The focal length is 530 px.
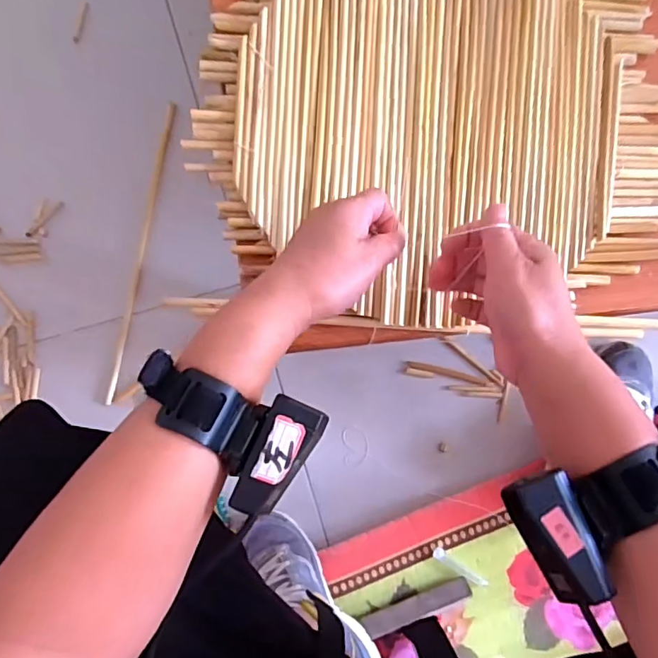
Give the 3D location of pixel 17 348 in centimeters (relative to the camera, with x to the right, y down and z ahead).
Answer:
(-39.7, 2.7, 70.0)

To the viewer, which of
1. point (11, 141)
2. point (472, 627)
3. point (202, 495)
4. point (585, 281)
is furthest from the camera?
point (11, 141)

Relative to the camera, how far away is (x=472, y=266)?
0.374 meters

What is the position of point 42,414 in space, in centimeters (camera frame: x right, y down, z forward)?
(-20.8, 6.4, 39.6)

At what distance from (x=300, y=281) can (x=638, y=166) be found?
357mm

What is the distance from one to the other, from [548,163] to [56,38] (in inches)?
26.67

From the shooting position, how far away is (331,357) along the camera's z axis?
2.274 feet

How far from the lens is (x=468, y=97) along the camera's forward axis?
0.468 metres

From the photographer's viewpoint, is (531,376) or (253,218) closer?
(531,376)

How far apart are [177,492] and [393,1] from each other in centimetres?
44.6

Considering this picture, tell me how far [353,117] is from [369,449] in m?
0.415

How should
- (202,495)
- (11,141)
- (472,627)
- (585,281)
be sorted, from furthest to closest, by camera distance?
(11,141), (472,627), (585,281), (202,495)

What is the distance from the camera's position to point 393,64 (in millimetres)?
473

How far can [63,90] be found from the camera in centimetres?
74.7

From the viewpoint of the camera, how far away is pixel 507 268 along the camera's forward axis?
319mm

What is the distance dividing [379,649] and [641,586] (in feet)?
1.466

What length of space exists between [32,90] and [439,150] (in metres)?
0.589

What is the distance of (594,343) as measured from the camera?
2.374 feet

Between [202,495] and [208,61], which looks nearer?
[202,495]

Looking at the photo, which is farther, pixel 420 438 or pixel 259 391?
pixel 420 438

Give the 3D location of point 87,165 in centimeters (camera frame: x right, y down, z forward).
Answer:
(-32.3, -21.9, 74.2)

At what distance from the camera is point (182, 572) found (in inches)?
11.89

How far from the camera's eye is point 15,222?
28.61 inches
